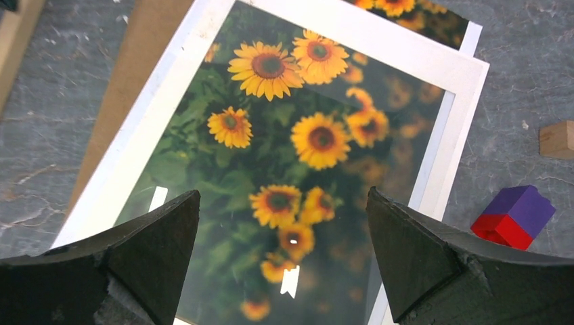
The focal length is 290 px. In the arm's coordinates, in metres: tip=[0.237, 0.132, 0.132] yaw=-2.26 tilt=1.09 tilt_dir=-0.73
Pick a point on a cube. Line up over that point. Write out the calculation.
Cube: pixel (556, 135)
Going straight down, the gripper lands at: (274, 209)
Gap right in the image ~ 0.281 m
Gap up in the image ~ 0.074 m
Image right, in the arm's axes = (cos(yaw), sin(yaw)) = (cos(-2.26), sin(-2.26)) = (-0.636, -0.772)
Image up, in the arm's axes = (-sin(yaw), cos(yaw)) = (0.772, -0.636)
Move = gap right * image right + gap up * image up = 0.281 * (-0.636, -0.772) + 0.074 * (0.772, -0.636) = (-0.122, -0.264) m
New position = tip + move = (0.237, 0.132) + (-0.122, -0.264) = (0.115, -0.132) m
Length of the move = sqrt((-0.122)**2 + (-0.264)**2) = 0.291 m
Lined up before moving (within 0.02 m)? 0.291 >= 0.02, so no
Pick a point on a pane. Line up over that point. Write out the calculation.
Pane: pixel (302, 123)
Going straight down, the gripper lands at: (274, 209)
Gap right in the image ~ 0.027 m
Gap up in the image ~ 0.084 m
Image right, in the arm's axes = (cos(yaw), sin(yaw)) = (cos(-2.26), sin(-2.26)) = (-0.636, -0.772)
Image up, in the arm's axes = (-sin(yaw), cos(yaw)) = (0.772, -0.636)
Move = gap right * image right + gap up * image up = 0.027 * (-0.636, -0.772) + 0.084 * (0.772, -0.636) = (0.048, -0.074) m
New position = tip + move = (0.237, 0.132) + (0.048, -0.074) = (0.285, 0.058) m
Length of the move = sqrt(0.048**2 + (-0.074)**2) = 0.088 m
Lined up before moving (within 0.02 m)? 0.088 >= 0.02, so no
